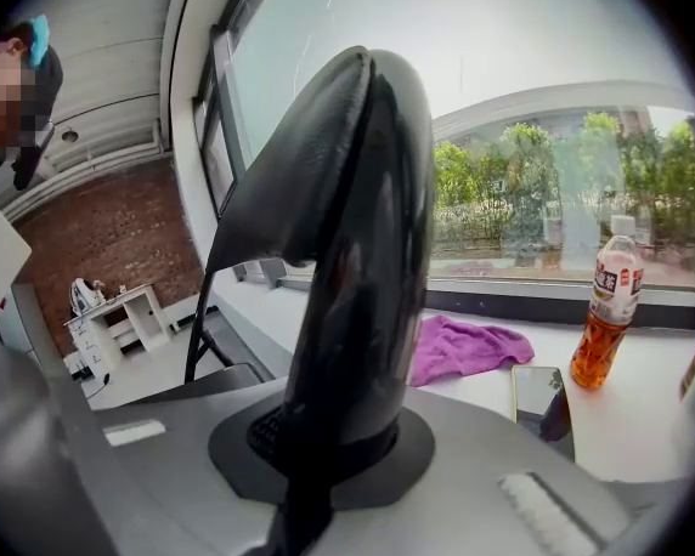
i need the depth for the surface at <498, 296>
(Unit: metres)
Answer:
0.315 metres
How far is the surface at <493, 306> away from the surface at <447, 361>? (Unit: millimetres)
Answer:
168 millimetres
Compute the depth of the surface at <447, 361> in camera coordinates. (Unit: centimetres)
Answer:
26.3 centimetres
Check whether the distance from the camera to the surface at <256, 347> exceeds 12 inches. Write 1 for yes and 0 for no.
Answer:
1
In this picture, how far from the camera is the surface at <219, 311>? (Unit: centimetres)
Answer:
225.3 centimetres
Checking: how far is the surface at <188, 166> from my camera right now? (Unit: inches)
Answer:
49.2 inches
